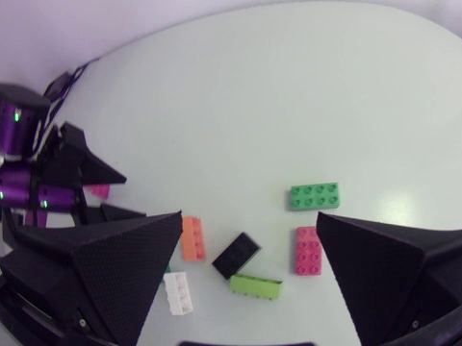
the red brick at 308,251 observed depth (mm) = 246
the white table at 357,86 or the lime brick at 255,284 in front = lime brick
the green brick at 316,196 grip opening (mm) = 32
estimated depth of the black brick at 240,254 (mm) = 264
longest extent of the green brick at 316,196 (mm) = 67
